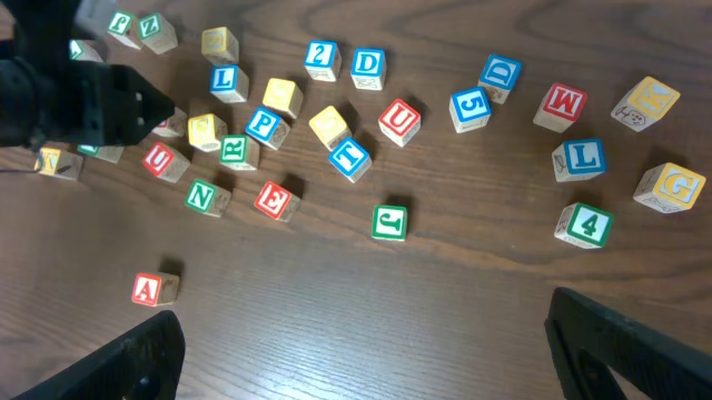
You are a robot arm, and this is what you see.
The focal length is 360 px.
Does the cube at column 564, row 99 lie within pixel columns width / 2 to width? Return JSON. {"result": "yes"}
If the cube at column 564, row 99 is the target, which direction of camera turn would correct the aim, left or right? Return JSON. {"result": "right"}
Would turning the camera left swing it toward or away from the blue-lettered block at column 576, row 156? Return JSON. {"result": "away from"}
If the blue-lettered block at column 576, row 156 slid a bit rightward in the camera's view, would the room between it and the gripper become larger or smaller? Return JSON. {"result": "larger"}
